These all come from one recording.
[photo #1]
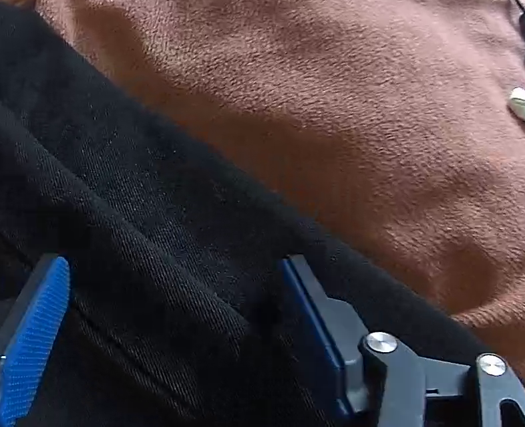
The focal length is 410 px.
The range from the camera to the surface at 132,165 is 129 mm.
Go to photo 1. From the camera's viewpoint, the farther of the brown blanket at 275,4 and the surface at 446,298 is the brown blanket at 275,4.
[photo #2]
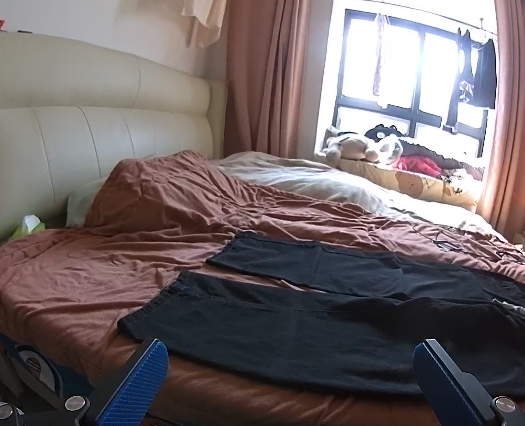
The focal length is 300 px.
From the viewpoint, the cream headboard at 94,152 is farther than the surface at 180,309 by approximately 477 mm.
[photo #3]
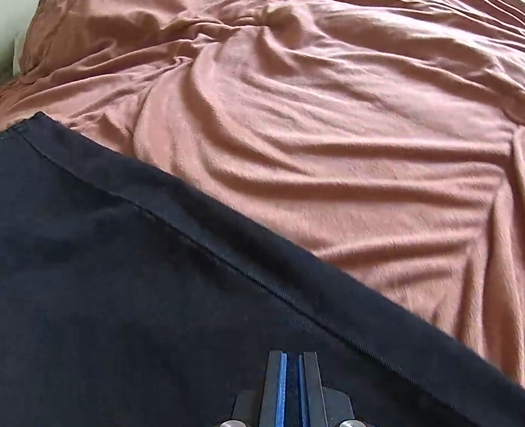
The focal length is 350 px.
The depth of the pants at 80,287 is 203 mm.
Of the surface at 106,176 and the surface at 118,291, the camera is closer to the surface at 118,291.
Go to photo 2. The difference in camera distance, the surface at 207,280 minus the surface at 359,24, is -1531 mm.
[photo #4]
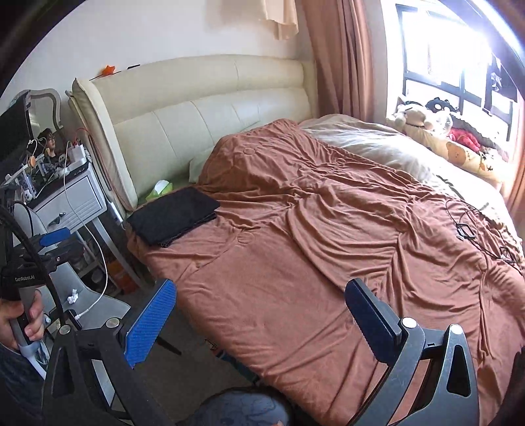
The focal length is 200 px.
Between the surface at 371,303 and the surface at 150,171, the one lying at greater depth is the surface at 150,171.
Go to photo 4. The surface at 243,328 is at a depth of 359 mm.
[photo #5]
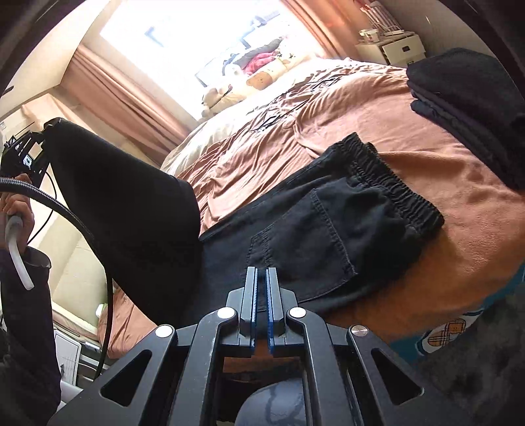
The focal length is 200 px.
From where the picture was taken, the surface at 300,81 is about 735 mm away.
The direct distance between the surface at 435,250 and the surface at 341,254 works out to 102 mm.
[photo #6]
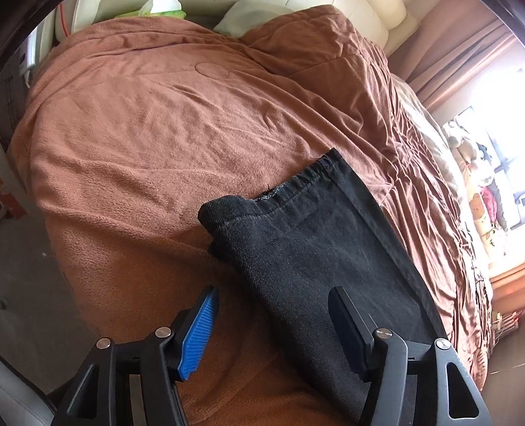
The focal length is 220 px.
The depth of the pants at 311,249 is 182 mm.
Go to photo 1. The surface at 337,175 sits 149 mm from the camera.
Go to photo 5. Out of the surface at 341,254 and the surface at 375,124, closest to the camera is the surface at 341,254.
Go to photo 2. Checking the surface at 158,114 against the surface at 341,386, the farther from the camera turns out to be the surface at 158,114.
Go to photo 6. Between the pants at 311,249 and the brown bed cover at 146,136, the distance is 180 mm.
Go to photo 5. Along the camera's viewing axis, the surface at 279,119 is 612 mm out.
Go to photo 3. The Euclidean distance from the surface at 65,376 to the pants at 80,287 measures 58 mm.
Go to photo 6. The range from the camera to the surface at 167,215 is 148 mm.
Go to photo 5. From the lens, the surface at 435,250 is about 149 mm away.
